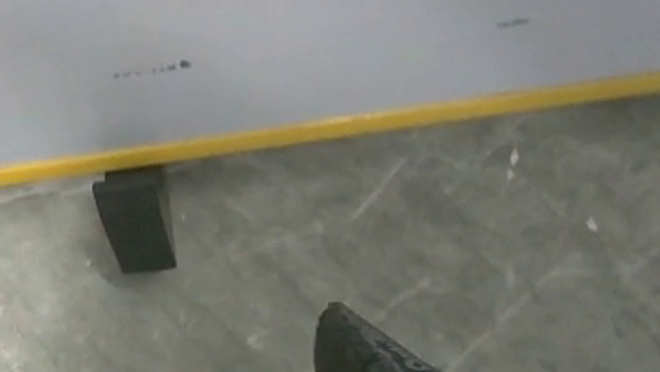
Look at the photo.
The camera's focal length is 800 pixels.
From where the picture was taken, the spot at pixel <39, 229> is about 7.7 in away.
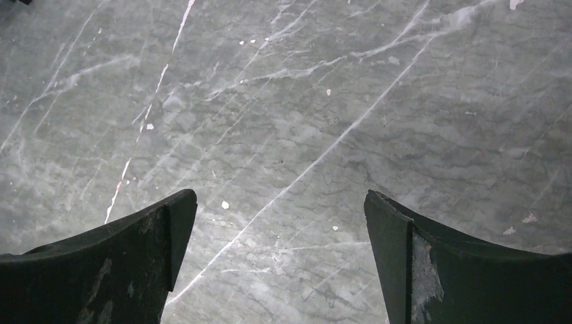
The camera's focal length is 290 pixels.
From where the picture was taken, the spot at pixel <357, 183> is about 8.9 in away.
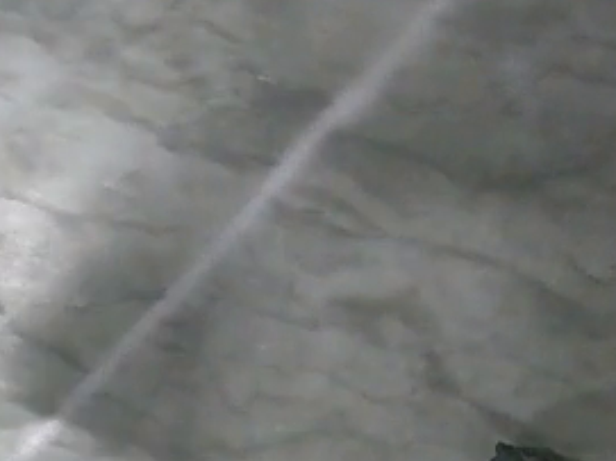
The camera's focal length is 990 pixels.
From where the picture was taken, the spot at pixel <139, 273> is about 6.0 in away.
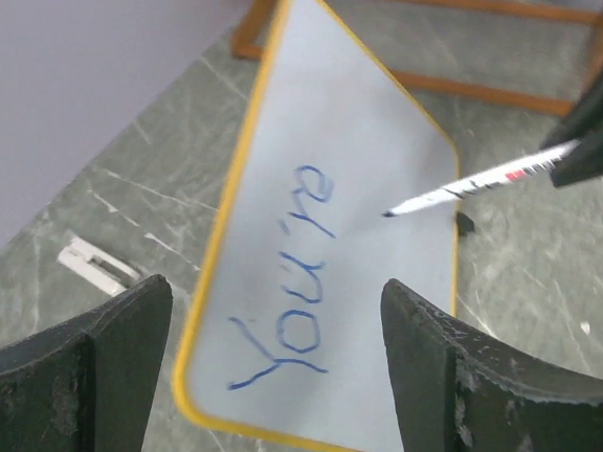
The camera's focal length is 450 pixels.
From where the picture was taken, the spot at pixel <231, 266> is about 10.5 in away.
